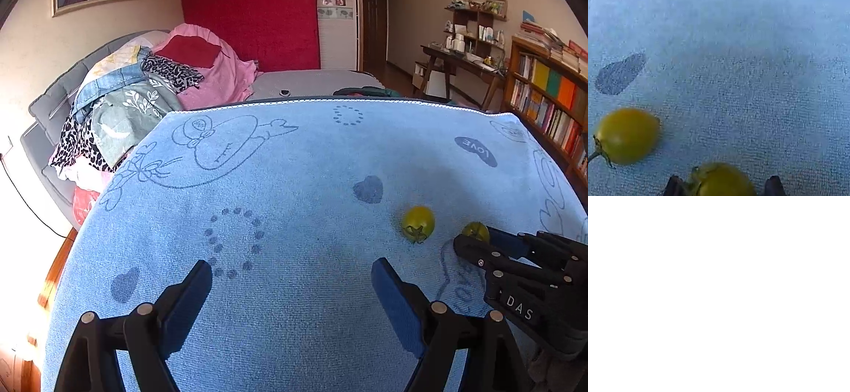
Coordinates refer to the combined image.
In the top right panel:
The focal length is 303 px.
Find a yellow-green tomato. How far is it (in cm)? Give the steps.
Location: (627, 135)
Edges: (621, 165), (627, 107)
Apparent span = sqrt((627 - 621)^2 + (165 - 107)^2) = 58 px
True span: about 2.8 cm
Depth = focal length * true span / apparent span = 303 * 2.8 / 58 = 14.6 cm
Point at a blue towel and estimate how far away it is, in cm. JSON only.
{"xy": [824, 103], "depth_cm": 15.5}
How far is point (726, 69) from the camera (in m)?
0.181
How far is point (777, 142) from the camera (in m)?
0.145
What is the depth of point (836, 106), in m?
0.153
